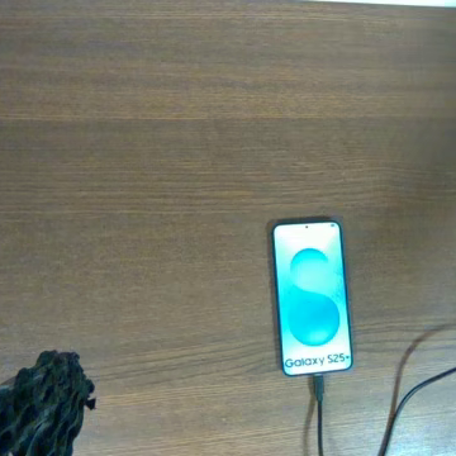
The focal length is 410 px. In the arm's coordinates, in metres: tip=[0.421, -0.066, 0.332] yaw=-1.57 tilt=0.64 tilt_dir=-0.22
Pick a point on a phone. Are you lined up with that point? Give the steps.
Phone: pixel (305, 240)
Spot straight below the gripper: (228, 313)
Offset right in the image ≈ 0.079 m
Offset up in the image ≈ 0.078 m
Image right, in the arm's axes = (cos(yaw), sin(yaw)) = (cos(-1.57), sin(-1.57)) = (0.001, -1.000)
Image up, in the arm's axes = (-sin(yaw), cos(yaw)) = (1.000, 0.001)
Move = offset right × image right + offset up × image up = 0.079 × (0.001, -1.000) + 0.078 × (1.000, 0.001) = (0.078, -0.079) m
New position = tip + move = (0.421, -0.066) + (0.078, -0.079) = (0.499, -0.145) m
Distance to move = √(0.078² + (-0.079)²) = 0.111 m
Lined up (within 0.02 m)? 0.111 ≥ 0.02, so no
